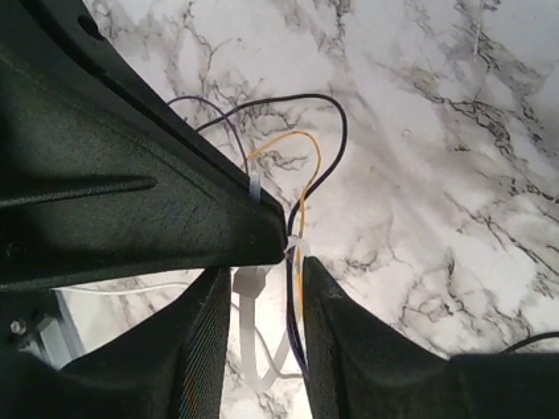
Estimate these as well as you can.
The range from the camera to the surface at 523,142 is 26.3 cm.
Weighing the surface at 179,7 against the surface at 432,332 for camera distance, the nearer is the surface at 432,332.
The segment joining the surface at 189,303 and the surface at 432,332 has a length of 19.5 cm.
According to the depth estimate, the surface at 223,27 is 37.4 cm from the camera.
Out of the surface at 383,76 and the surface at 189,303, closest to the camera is the surface at 189,303.
